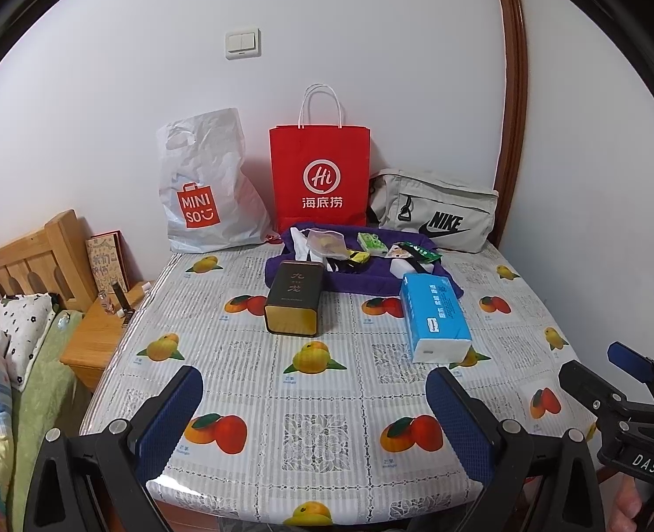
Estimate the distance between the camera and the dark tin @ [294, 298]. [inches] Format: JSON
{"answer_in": 15.5}
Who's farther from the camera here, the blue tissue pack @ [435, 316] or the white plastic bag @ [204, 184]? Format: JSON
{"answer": "white plastic bag"}
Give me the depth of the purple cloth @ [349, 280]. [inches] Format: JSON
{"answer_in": 19.4}
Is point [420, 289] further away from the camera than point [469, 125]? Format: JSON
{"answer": false}
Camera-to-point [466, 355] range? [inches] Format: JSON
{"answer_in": 14.1}
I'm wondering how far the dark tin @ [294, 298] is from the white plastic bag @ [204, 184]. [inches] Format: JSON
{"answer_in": 12.3}
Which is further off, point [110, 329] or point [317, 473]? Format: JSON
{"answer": "point [110, 329]"}
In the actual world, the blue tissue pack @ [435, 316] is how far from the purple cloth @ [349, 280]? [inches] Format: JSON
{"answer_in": 6.9}
